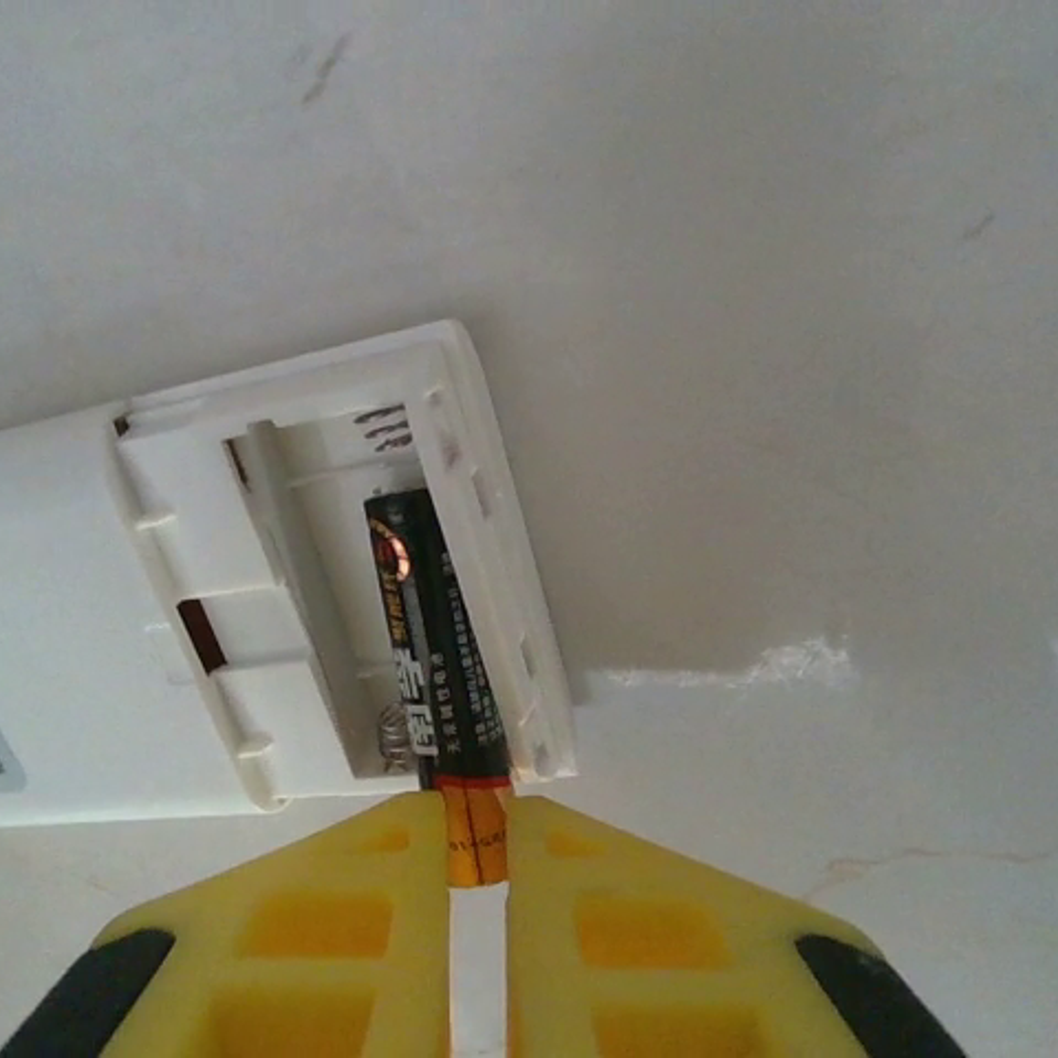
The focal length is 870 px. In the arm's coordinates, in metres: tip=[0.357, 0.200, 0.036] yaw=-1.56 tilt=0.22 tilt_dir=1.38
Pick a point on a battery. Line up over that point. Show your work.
Battery: at (426, 638)
Spot straight below the gripper: (497, 796)
Error right in the picture ≈ -0.008 m
Error up in the picture ≈ 0.022 m
Picture right, in the arm's axes = (cos(yaw), sin(yaw)) = (cos(-1.56), sin(-1.56)) = (0.011, -1.000)
Picture up, in the arm's axes = (-sin(yaw), cos(yaw)) = (1.000, 0.011)
Move = error right × picture right + error up × picture up = -0.008 × (0.011, -1.000) + 0.022 × (1.000, 0.011) = (0.022, 0.008) m
New position = tip + move = (0.357, 0.200) + (0.022, 0.008) = (0.379, 0.208) m
Distance to move = √(0.022² + 0.008²) = 0.023 m
Lined up before the move (within 0.02 m)? 0.023 ≥ 0.02, so no
